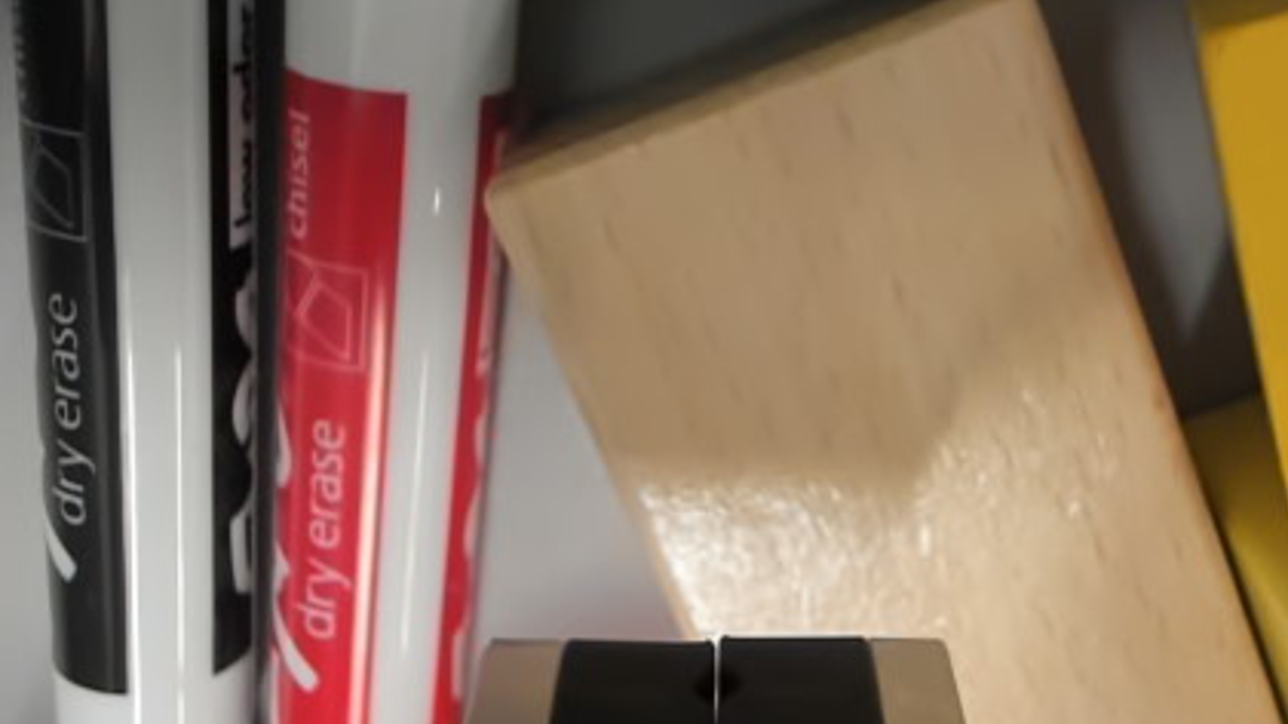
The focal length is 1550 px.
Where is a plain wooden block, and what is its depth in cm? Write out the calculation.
Pixel: (832, 283)
Opposite edges: (688, 621), (1182, 447)
Apparent size = √((1182 − 688)² + (621 − 447)²) = 524 px
True size ≈ 4.3 cm
Distance = focal length × true size / apparent size = 1550 × 4.3 / 524 = 12.7 cm
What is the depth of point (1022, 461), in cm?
12.5
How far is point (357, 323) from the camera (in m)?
0.127
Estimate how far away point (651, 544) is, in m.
0.128
